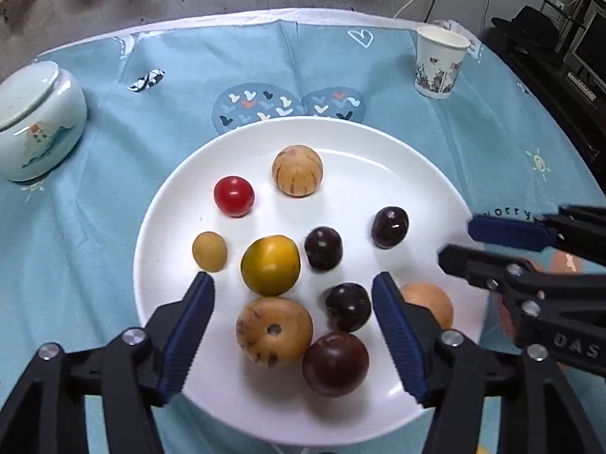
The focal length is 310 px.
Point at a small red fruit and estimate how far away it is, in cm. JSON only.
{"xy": [234, 196], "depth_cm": 22.4}
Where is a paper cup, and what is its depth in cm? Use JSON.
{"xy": [442, 48], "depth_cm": 30.6}
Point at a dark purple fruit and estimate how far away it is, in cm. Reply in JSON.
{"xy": [346, 300], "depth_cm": 18.5}
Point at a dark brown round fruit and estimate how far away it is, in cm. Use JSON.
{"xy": [335, 362], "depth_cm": 15.0}
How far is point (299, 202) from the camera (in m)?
0.252
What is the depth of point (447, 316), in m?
0.173
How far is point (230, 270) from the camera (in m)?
0.216
